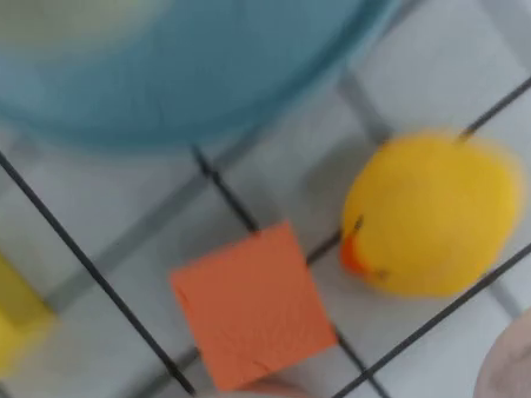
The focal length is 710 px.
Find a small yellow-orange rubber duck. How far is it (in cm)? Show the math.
Position in the image: (432, 209)
Opposite edges: (403, 296), (457, 135)
Span in pixels = √((457 − 403)² + (296 − 135)²) = 170 px
Actual span ≈ 5.1 cm
Distance = focal length × actual span ÷ span in pixels = 710 × 5.1 ÷ 170 = 21.3 cm
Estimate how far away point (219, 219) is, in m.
0.241
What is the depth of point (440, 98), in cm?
23.9
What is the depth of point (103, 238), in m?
0.242
